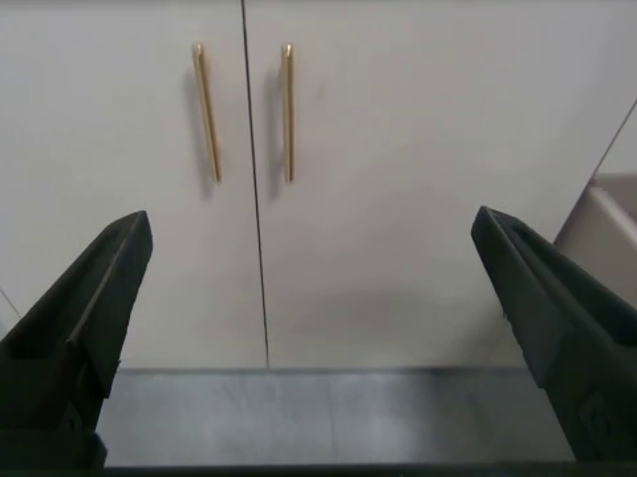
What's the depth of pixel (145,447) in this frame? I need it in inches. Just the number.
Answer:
32
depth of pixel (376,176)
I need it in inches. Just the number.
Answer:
21
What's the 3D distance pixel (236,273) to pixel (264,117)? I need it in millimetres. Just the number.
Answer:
260
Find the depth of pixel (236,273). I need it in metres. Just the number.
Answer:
0.64
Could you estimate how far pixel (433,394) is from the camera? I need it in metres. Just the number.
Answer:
0.94
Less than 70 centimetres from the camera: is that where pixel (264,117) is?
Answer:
Yes.
